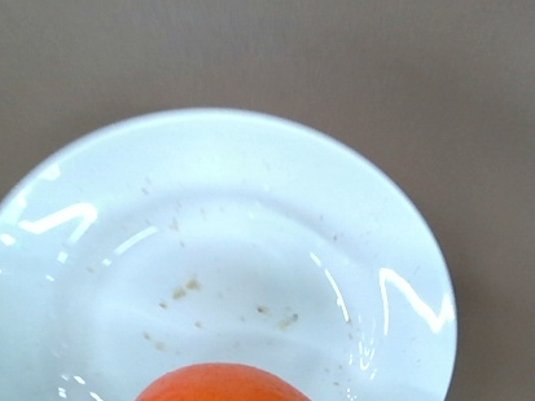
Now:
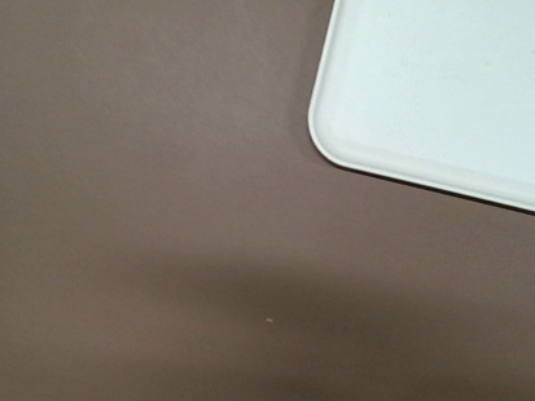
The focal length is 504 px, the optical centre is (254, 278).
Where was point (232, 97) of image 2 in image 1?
out of view
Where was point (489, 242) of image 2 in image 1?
out of view
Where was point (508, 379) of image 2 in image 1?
[337, 54]
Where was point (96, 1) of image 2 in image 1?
out of view
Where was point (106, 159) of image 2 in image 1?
out of view
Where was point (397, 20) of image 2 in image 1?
out of view
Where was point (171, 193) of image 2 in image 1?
out of view
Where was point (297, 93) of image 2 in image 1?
out of view
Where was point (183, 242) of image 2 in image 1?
out of view
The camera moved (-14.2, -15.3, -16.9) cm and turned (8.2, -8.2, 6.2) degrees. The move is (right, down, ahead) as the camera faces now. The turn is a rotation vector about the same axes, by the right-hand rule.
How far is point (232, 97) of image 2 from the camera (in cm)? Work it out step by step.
Same point in image 1: out of view, so can't triangulate
Estimated depth ≈ 36.4 cm
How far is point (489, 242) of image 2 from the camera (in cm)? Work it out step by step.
Same point in image 1: out of view, so can't triangulate
Estimated depth ≈ 37.7 cm
